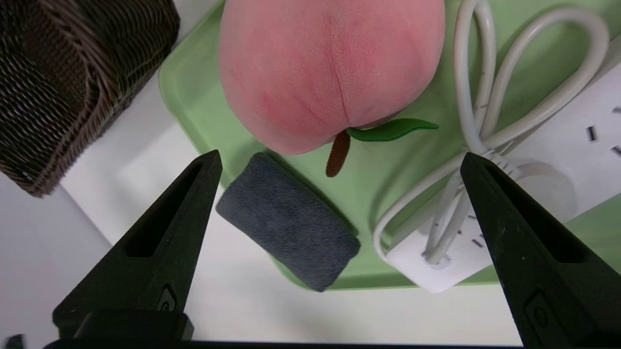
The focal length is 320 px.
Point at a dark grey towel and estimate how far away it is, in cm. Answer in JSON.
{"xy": [268, 205], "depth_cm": 25.3}
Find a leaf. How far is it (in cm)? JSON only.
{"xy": [386, 132], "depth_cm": 16.7}
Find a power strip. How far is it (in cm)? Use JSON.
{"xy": [568, 151], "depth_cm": 14.7}
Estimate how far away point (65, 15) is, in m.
0.17
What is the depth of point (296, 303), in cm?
39.2
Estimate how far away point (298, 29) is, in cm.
12.9
